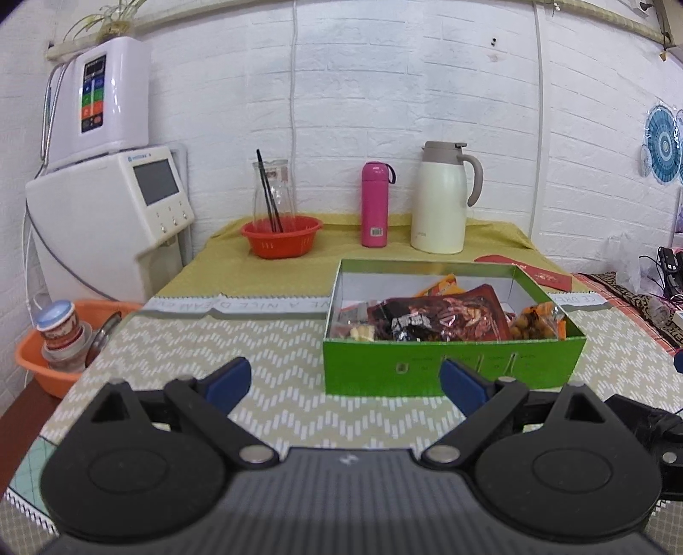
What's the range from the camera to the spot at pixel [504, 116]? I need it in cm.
The spot at pixel [504, 116] sits about 69.5 cm away.

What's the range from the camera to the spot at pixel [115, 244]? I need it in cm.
The spot at pixel [115, 244] sits about 55.6 cm away.

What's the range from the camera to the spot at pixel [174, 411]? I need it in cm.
The spot at pixel [174, 411] sits about 7.7 cm away.

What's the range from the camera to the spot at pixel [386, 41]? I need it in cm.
The spot at pixel [386, 41] sits about 61.6 cm away.

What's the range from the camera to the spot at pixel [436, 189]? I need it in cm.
The spot at pixel [436, 189] sits about 67.3 cm away.

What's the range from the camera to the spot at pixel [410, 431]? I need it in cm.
The spot at pixel [410, 431] sits about 26.4 cm away.

